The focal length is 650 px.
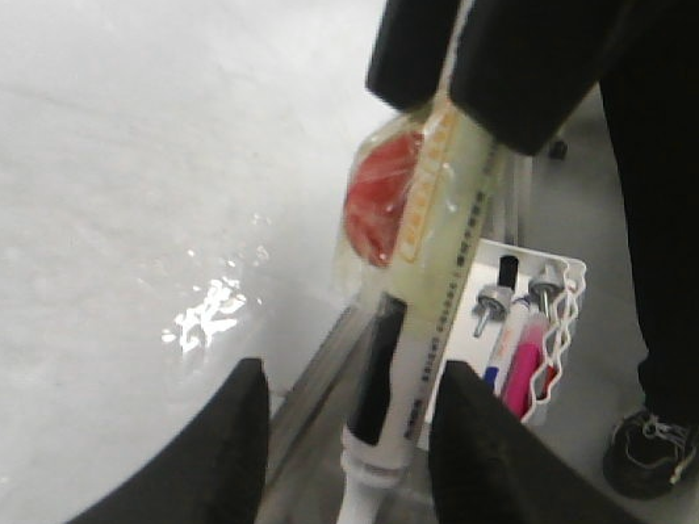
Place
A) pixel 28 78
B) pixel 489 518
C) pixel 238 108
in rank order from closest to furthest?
pixel 489 518, pixel 28 78, pixel 238 108

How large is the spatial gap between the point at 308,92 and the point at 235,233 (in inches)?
3.77

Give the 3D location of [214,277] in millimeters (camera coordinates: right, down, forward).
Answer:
(-48, 6, 233)

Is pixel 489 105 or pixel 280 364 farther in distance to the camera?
pixel 280 364

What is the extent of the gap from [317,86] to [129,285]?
0.149m

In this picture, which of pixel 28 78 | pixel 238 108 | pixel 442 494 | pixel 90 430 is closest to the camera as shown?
pixel 442 494

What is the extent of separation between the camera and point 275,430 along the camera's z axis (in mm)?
218

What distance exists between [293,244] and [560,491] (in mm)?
194

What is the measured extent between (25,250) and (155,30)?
113 millimetres

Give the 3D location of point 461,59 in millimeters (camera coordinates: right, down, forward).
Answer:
(18, -33, 103)

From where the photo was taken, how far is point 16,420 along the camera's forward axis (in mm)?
179

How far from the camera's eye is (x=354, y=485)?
5.41 inches

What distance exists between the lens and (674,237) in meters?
0.878

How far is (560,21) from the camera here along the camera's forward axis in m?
0.103

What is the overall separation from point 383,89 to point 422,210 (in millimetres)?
24

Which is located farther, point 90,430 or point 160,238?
point 160,238

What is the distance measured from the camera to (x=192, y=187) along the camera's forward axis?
243mm

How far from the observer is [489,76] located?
104 millimetres

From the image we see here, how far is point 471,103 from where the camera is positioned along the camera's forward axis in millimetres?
105

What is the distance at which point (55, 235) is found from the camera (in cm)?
20.4

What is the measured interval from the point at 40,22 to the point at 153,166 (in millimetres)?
64

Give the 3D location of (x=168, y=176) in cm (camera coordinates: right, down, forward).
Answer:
(-6.7, -3.2, 23.8)

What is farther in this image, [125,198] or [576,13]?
[125,198]
